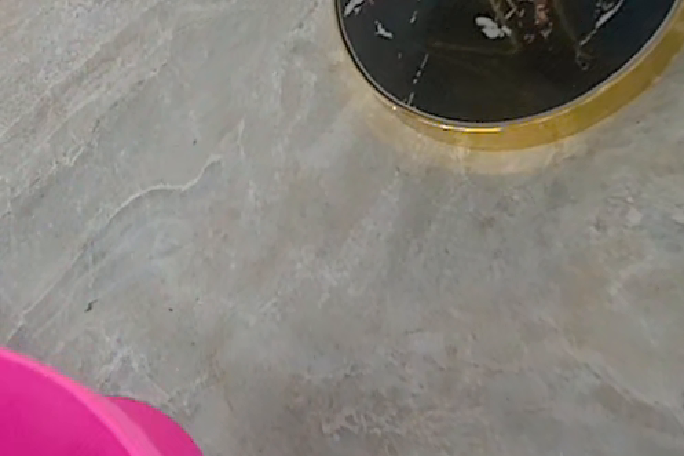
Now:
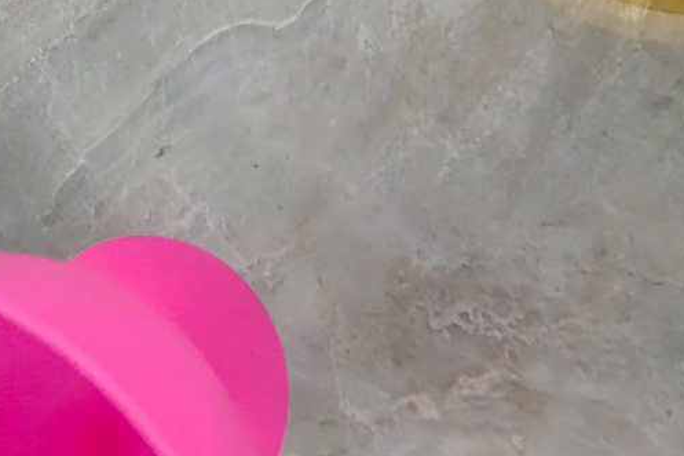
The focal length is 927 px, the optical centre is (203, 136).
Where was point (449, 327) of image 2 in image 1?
[338, 431]
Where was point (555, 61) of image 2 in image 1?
[403, 196]
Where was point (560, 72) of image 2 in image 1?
[409, 205]
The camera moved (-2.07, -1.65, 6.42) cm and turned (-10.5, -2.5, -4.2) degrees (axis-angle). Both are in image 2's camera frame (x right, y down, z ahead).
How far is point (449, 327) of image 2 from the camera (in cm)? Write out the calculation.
Match in image 1: (338, 431)
Lens distortion: small, but non-square pixels can throw off triangulation
Depth ≈ 32.7 cm
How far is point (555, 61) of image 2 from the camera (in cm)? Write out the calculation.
Match in image 1: (403, 196)
Lens distortion: small
With the camera's turn undone = (403, 196) rotated by (10.5, 2.5, 4.2) degrees = (448, 42)
Parallax in x = 448 - 555 = -107 px
Pixels from centre = 448 - 203 = 245 px
Depth = (focal length * move right - pixels from centre * move ahead) / parallax = (927 * (-2.07) - 245 * 6.42) / (-107) = (-1918.89 - 1572.9) / (-107) = -3491.79 / (-107) = 32.6 cm
